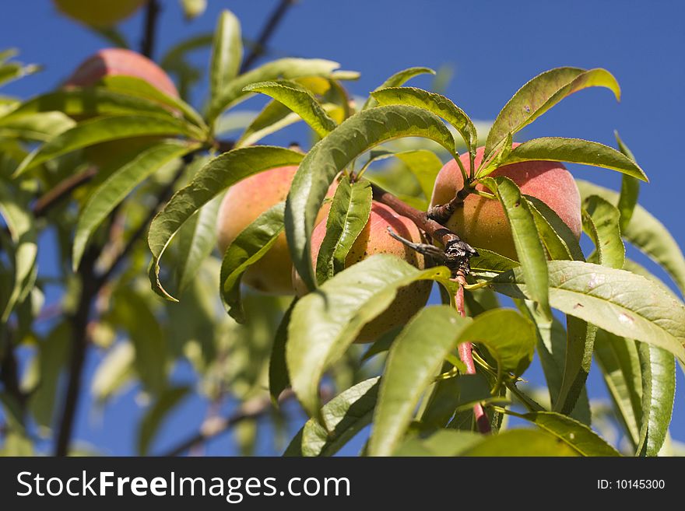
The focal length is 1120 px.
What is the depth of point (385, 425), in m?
0.361
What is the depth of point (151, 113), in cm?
63.0
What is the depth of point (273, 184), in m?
0.571
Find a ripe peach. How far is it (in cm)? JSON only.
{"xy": [491, 212], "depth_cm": 47.5}
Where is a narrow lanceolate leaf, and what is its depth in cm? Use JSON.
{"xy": [105, 134], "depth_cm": 61.7}
